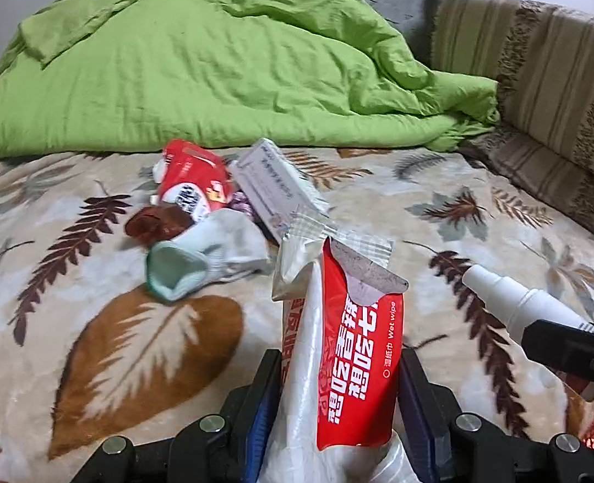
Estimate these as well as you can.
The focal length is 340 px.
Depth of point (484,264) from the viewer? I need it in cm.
Approx. 31.1 centimeters

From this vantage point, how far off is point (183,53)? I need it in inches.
Approx. 21.1 inches

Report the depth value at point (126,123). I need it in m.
Approx. 0.471 meters

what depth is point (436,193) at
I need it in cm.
Approx. 47.1 centimeters

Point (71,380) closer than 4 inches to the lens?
No

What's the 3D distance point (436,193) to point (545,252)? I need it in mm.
Approx. 183 millimeters

